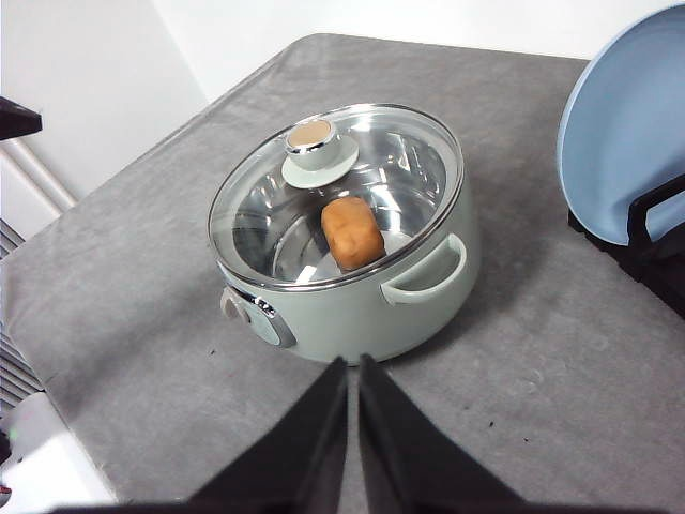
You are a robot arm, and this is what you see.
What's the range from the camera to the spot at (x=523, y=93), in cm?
About 67.7 centimeters
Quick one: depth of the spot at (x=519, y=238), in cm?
About 51.3 centimeters
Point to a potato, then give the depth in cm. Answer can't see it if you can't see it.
(x=352, y=233), 45.1 centimeters
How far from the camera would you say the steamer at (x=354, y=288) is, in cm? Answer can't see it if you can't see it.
About 36.4 centimeters
